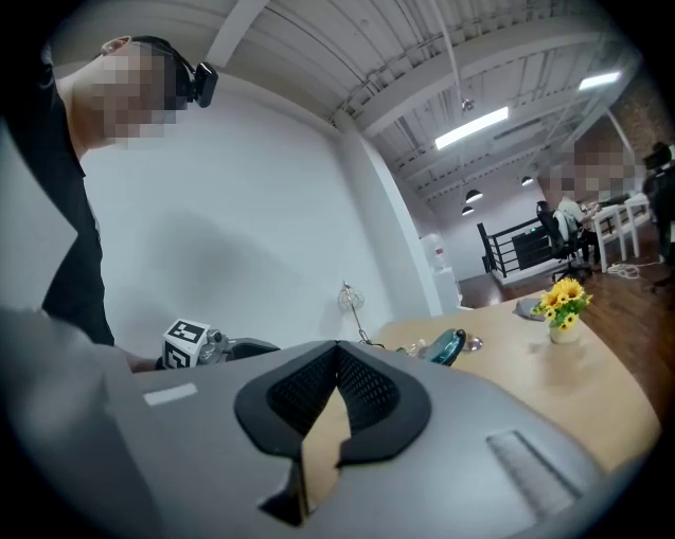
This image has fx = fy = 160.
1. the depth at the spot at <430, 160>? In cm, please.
260.0 cm from the camera.
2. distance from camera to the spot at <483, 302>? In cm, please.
The spot at <483, 302> sits about 213.3 cm away.
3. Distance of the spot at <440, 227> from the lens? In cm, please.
It's 492.1 cm away.
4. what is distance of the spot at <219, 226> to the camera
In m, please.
Close to 0.515 m.
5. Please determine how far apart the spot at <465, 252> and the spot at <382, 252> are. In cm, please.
Close to 511.0 cm.
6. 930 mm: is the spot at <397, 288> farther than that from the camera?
yep
